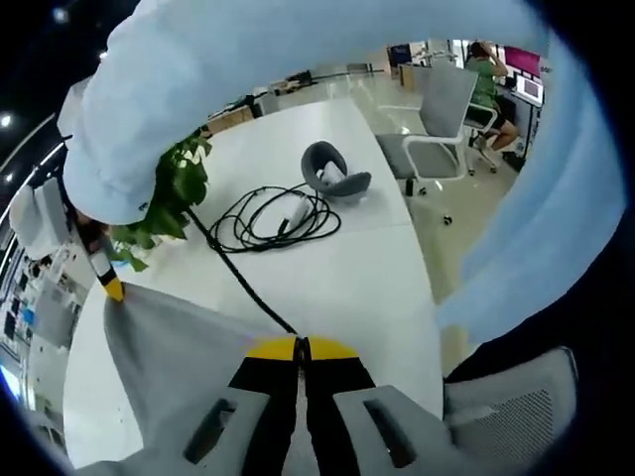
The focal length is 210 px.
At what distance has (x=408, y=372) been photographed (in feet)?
0.703

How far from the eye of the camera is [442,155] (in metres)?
1.000

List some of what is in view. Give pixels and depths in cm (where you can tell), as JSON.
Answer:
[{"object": "grey towel", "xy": [174, 361]}, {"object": "grey headset", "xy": [331, 172], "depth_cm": 46.5}, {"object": "light-blue sleeve", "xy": [248, 69]}, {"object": "white table", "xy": [337, 269], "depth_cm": 34.9}, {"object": "coiled black cable", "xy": [273, 218]}, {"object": "green plant", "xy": [169, 197], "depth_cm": 36.2}]

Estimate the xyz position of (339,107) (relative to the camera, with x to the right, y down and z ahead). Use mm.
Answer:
(165, -763, 1017)

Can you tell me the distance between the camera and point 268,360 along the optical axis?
0.082m

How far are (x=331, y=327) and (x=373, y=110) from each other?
3666 millimetres

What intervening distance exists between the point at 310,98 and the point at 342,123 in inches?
165.64

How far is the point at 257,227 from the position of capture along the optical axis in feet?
1.544

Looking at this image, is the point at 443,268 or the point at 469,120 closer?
the point at 443,268

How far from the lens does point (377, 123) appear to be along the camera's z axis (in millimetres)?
2523

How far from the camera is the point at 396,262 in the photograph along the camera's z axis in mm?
328

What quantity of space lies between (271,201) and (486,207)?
70.55 inches

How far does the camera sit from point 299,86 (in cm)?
492.5

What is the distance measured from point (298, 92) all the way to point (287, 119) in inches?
193.84

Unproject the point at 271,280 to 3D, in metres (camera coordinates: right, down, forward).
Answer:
(-0.070, 0.068, 0.366)

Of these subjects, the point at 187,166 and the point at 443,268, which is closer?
the point at 187,166

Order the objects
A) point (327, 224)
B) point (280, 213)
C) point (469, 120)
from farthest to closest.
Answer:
point (469, 120) > point (280, 213) > point (327, 224)

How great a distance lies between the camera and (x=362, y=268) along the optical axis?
0.338m
